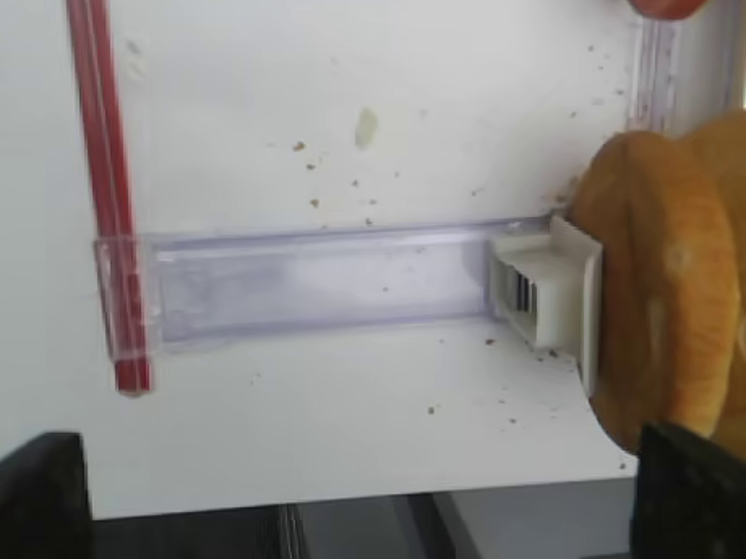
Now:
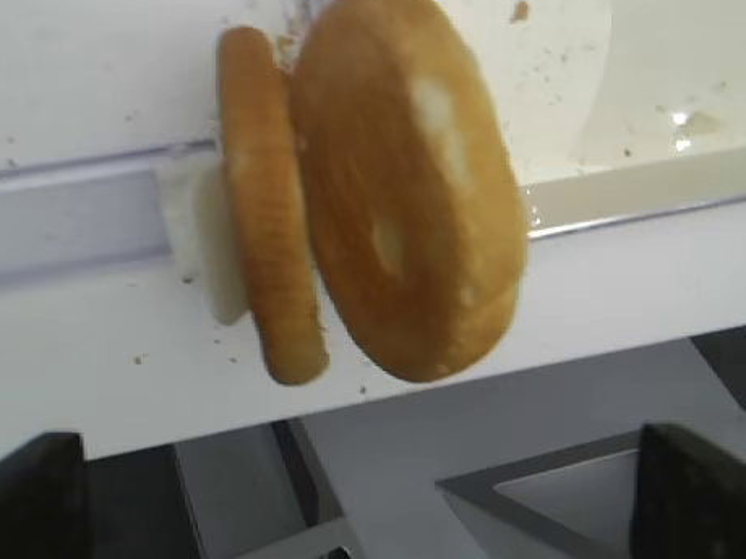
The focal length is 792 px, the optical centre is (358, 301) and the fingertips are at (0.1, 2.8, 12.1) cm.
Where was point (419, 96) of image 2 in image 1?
out of view
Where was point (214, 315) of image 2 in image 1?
[586, 389]
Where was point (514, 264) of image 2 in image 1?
out of view
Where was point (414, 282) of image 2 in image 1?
out of view
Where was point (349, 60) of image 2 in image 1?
out of view
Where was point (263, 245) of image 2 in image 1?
[701, 337]
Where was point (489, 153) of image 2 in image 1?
out of view
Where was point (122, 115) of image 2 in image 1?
[469, 190]
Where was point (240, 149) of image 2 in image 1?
[686, 248]
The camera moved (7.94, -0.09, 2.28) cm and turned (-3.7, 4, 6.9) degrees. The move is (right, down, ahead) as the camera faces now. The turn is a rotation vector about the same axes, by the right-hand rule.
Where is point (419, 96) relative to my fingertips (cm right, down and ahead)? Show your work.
Match in image 1: out of view, so can't triangulate
Depth by eye ≈ 15.6 cm
Right of the camera = (x − centre x) × depth ÷ focal length = (419 − 358) × 15.6 ÷ 792 = 1.2 cm
Down from the camera = (y − centre y) × depth ÷ focal length = (96 − 301) × 15.6 ÷ 792 = -4.0 cm
From the fingertips = (right, down, depth) − fingertips = (1.2, -4.0, 15.6) − (0.1, 2.8, 12.1) = (1.1, -6.8, 3.5) cm
Between the fingers? no
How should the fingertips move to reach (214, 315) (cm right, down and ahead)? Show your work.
Match in image 1: (586, 389)
Lens distortion: small
With the camera's turn undone = (586, 389) rotated by (3.7, -4, -6.9) degrees = (532, 312)
Shift in x = 532 − 214 = 318 px
Pixels from centre = 532 − 358 = 174 px
Depth = (focal length × move right − pixels from centre × move ahead) ÷ shift = (792 × 7.94 − 174 × 2.28) ÷ 318 = (6288.48 − 396.72) ÷ 318 = 5891.76 ÷ 318 = 18.5 cm
Right of the camera = (x − centre x) × depth ÷ focal length = (214 − 358) × 18.5 ÷ 792 = -3.4 cm
Down from the camera = (y − centre y) × depth ÷ focal length = (315 − 301) × 18.5 ÷ 792 = 0.3 cm
From the fingertips = (right, down, depth) − fingertips = (-3.4, 0.3, 18.5) − (0.1, 2.8, 12.1) = (-3.5, -2.5, 6.4) cm
Between the fingers? no
